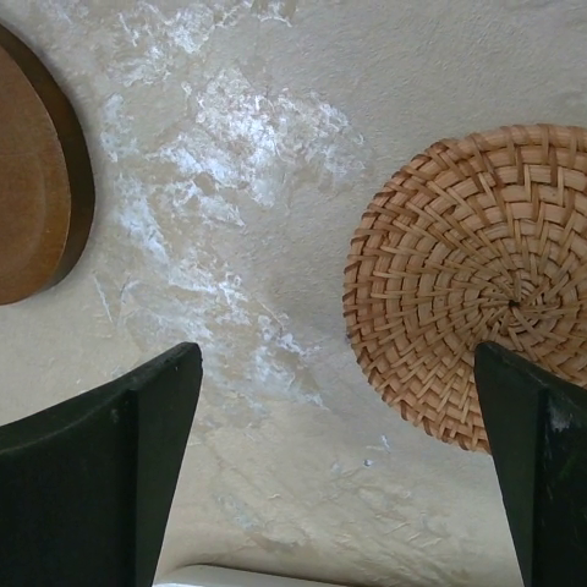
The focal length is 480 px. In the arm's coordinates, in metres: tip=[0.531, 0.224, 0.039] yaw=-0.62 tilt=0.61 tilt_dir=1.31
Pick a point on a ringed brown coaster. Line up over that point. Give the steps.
Ringed brown coaster: at (16, 164)
Where the gripper would land: (348, 332)
Error right in the image ≈ -0.119 m
Error up in the image ≈ 0.055 m
Image right, in the arm's axes = (cos(yaw), sin(yaw)) = (cos(-0.62), sin(-0.62)) = (0.814, -0.581)
Image up, in the arm's axes = (-sin(yaw), cos(yaw)) = (0.581, 0.814)
Move = error right * image right + error up * image up = -0.119 * (0.814, -0.581) + 0.055 * (0.581, 0.814) = (-0.065, 0.114) m
Goal = tip + move = (0.531, 0.224) + (-0.065, 0.114) = (0.466, 0.338) m
Distance to move = sqrt((-0.065)^2 + 0.114^2) = 0.131 m
Already lined up (within 0.02 m)? 0.131 >= 0.02, so no
